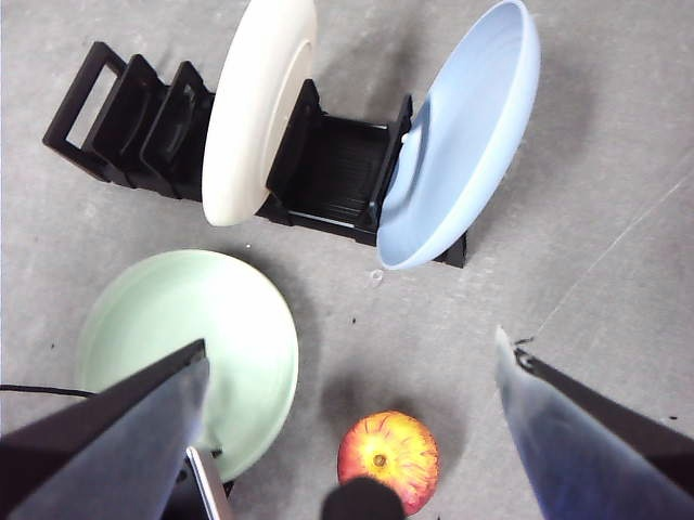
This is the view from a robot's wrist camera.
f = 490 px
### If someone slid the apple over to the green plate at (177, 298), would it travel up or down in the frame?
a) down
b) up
b

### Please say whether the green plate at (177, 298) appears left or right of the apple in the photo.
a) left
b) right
a

